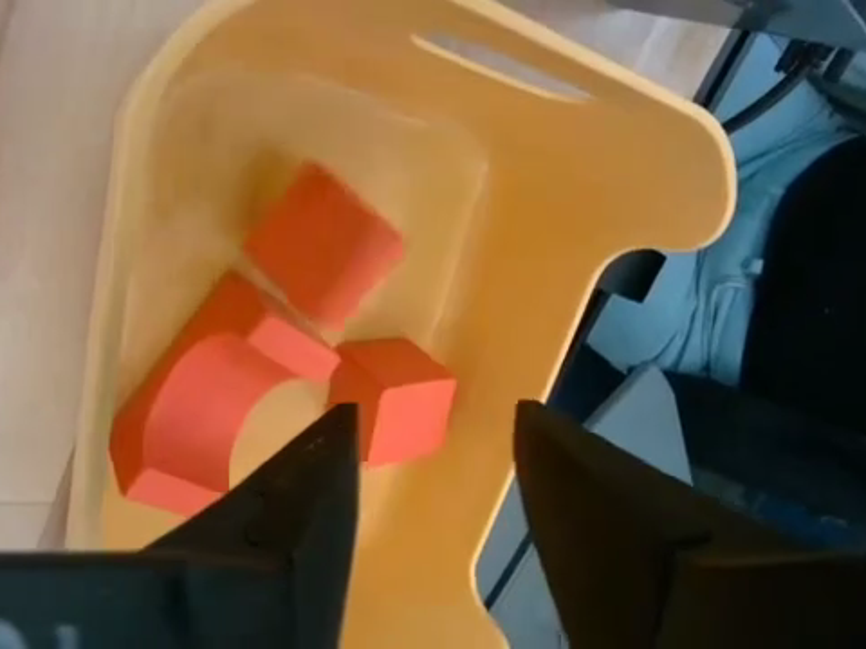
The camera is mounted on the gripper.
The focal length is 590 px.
Input: Shift the hand to face the yellow bin @ (554, 237): how much over and up or down?
Output: That's 45 mm right and 20 mm up.
Input: Say whether the small cube @ (396, 397) is less than 170 mm from the pincer tips. (yes/no)
Output: yes
Input: How far should I advance the hand so its fingertips are level with the yellow bin @ (554, 237)?
Output: It's 88 mm.
